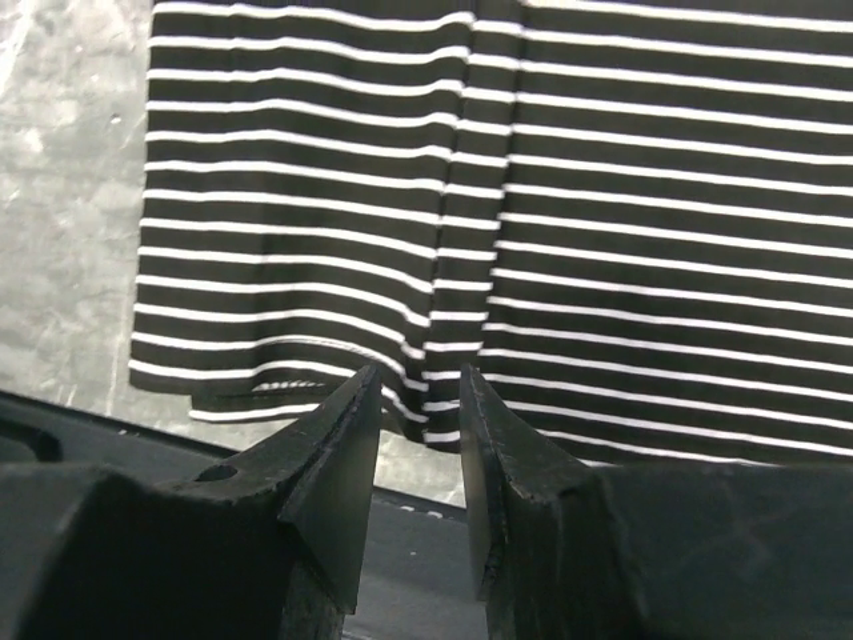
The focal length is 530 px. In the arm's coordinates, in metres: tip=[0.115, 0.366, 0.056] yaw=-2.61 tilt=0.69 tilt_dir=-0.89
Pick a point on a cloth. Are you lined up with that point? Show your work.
Cloth: at (584, 200)
Spot straight below the gripper: (436, 351)
Offset right in the picture ≈ 0.050 m
Offset up in the picture ≈ 0.051 m
Picture right, in the arm's axes = (cos(yaw), sin(yaw)) = (cos(-2.61), sin(-2.61)) = (-0.862, -0.507)
Picture up, in the arm's axes = (-sin(yaw), cos(yaw)) = (0.507, -0.862)
Move = offset right × picture right + offset up × picture up = 0.050 × (-0.862, -0.507) + 0.051 × (0.507, -0.862) = (-0.017, -0.069) m
New position = tip + move = (0.115, 0.366) + (-0.017, -0.069) = (0.098, 0.297) m
Length of the move = √((-0.017)² + (-0.069)²) = 0.071 m
Lined up (within 0.02 m)? 0.071 ≥ 0.02, so no
